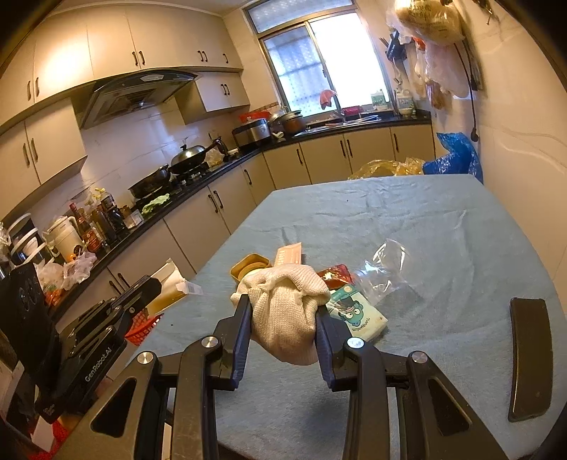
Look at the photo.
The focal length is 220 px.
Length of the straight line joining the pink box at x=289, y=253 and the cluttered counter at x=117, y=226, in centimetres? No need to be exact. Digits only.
101
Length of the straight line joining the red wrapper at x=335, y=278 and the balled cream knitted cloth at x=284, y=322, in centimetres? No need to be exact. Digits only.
20
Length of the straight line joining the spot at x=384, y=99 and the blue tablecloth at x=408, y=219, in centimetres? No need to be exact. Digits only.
191
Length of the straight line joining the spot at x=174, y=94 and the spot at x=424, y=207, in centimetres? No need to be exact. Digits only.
193
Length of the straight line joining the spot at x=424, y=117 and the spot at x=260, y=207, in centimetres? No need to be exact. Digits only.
147
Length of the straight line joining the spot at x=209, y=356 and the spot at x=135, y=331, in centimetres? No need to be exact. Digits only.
40
